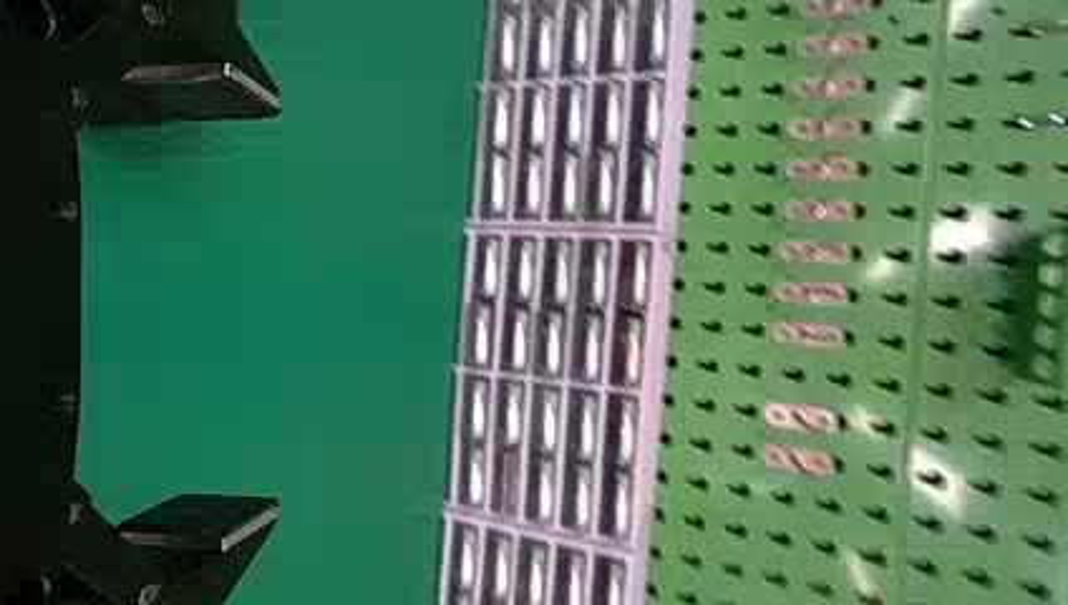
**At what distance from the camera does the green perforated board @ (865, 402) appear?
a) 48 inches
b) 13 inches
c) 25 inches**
c) 25 inches

